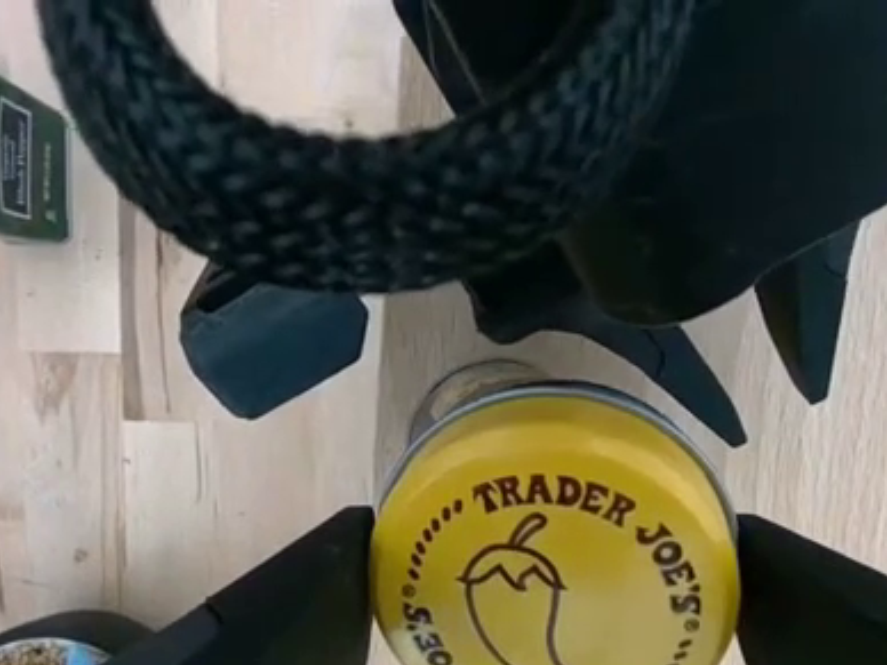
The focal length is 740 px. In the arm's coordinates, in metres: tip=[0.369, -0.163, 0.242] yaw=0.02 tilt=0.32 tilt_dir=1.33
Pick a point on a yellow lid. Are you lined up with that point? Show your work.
Yellow lid: pixel (558, 572)
Going straight down, the gripper lands at: (556, 541)
Error right in the picture ~ -0.002 m
Error up in the picture ~ -0.001 m
Picture right, in the arm's axes = (cos(yaw), sin(yaw)) = (cos(0.02), sin(0.02)) = (1.000, 0.020)
Picture up, in the arm's axes = (-sin(yaw), cos(yaw)) = (-0.020, 1.000)
Move = error right * picture right + error up * picture up = -0.002 * (1.000, 0.020) + (-0.001) * (-0.020, 1.000) = (-0.002, -0.001) m
Goal = tip + move = (0.369, -0.163) + (-0.002, -0.001) = (0.367, -0.164) m
Distance to move = sqrt((-0.002)**2 + (-0.001)**2) = 0.002 m
Lined up (within 0.02 m)? 0.002 < 0.02, so yes
